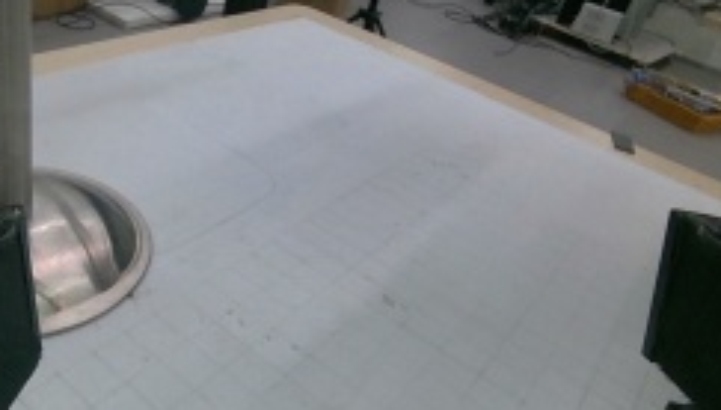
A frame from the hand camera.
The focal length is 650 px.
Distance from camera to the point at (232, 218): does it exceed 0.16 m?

Yep

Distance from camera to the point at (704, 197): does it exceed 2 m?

Nope

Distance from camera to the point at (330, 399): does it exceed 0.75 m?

Nope

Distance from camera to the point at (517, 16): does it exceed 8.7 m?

Nope

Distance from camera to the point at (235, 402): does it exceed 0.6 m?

Nope

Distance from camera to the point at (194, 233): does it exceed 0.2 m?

Yep

